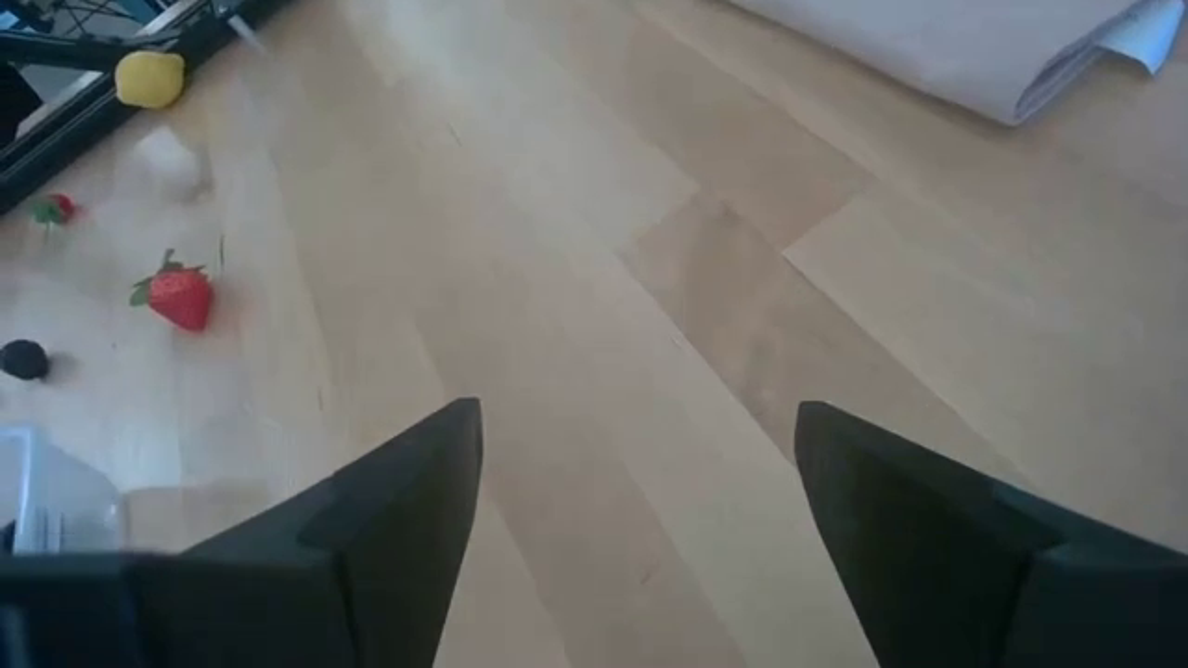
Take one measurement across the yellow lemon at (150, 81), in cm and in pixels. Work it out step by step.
True span ≈ 4.6 cm
Edges: (150, 52), (150, 106)
Span in the image = 106 - 52 = 54 px
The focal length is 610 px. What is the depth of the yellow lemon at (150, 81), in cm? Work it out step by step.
Distance from the camera = focal length × true span / span in the image = 610 × 4.6 / 54 = 52.0 cm
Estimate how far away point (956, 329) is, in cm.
19.1
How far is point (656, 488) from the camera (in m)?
0.204
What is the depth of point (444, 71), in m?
0.388
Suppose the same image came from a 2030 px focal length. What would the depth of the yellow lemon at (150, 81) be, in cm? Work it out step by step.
Distance from the camera = focal length × true span / span in the image = 2030 × 4.6 / 54 = 172.9 cm
